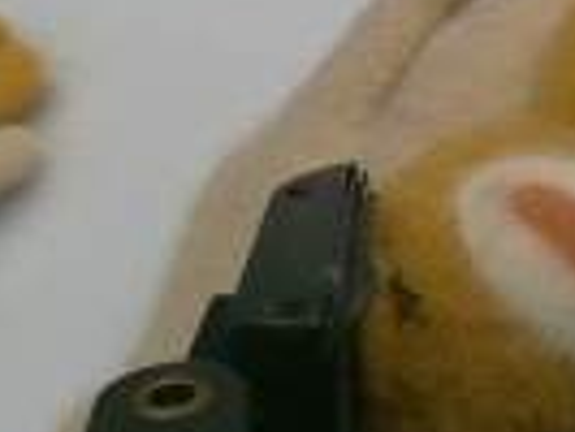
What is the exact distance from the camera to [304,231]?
0.303 feet

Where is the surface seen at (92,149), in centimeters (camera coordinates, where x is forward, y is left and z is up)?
(21.5, 4.2, 1.5)

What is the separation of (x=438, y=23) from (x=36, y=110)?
107 mm

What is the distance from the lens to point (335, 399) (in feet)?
0.250

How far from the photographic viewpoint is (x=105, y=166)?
21.1cm

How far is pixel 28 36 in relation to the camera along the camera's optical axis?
0.241 metres

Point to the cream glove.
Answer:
(425, 79)

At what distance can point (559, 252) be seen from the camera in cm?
8.6

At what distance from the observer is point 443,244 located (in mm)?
90

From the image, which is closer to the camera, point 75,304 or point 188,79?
point 75,304

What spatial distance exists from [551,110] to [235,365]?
6.8cm

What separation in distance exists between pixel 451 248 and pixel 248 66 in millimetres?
139

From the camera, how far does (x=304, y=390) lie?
76mm

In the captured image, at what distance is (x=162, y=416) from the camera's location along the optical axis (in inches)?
2.80

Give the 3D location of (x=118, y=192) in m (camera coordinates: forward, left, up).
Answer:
(0.206, 0.035, 0.005)

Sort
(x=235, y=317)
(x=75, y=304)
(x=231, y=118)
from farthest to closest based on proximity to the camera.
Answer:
(x=231, y=118)
(x=75, y=304)
(x=235, y=317)

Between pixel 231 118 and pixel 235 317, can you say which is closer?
pixel 235 317
